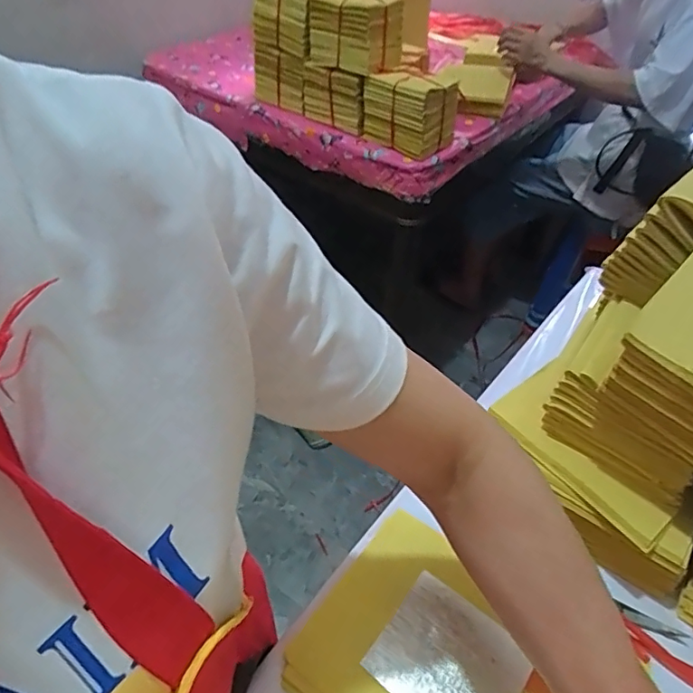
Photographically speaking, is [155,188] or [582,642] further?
[582,642]

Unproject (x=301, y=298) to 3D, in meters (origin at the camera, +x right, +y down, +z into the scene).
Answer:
(-0.019, -0.020, 0.224)

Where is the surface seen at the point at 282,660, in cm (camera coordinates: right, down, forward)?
(-4.8, 23.7, 40.5)

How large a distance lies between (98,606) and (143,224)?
12.5cm

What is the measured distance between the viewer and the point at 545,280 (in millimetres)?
1907

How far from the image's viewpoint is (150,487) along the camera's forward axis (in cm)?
18.7

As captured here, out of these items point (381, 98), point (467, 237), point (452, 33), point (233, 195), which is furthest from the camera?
point (467, 237)

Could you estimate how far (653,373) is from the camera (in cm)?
36.2

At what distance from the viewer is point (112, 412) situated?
0.178 m

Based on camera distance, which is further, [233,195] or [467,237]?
[467,237]

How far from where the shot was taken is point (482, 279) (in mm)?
2171

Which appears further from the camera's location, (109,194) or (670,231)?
(670,231)

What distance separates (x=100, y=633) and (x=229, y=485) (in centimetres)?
6.4

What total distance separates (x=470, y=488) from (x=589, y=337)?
28.5 cm

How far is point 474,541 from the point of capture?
29.8 cm

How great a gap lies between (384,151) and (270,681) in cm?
102.8

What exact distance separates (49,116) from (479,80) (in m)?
1.352

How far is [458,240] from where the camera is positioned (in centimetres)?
211.4

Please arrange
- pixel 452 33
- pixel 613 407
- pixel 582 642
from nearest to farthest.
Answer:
pixel 582 642 → pixel 613 407 → pixel 452 33

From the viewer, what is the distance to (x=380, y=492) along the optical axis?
1.499 meters

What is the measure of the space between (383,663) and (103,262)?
1.207 feet

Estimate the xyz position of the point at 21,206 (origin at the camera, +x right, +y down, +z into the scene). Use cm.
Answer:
(-9.6, -4.1, 15.8)

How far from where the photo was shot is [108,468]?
177 millimetres
